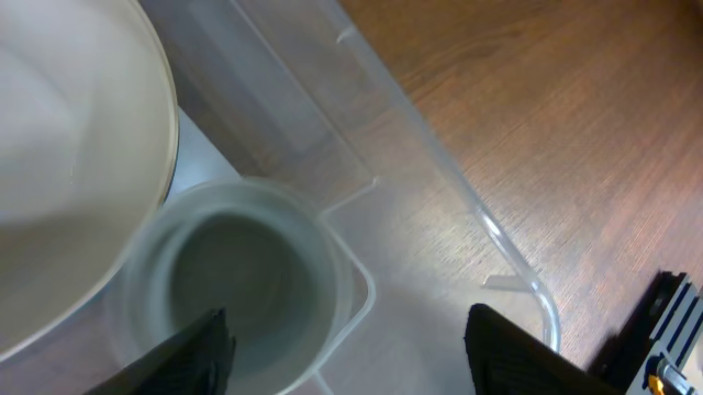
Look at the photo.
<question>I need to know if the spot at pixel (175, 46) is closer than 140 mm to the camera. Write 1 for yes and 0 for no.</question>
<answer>0</answer>
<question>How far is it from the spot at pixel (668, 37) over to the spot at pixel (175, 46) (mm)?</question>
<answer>586 mm.</answer>
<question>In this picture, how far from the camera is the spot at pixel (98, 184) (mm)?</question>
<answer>177 mm.</answer>
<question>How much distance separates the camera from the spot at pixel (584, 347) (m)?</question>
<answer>0.340 m.</answer>
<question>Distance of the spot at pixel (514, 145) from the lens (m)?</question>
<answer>0.335 m.</answer>
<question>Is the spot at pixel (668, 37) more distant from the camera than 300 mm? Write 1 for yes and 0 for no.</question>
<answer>1</answer>
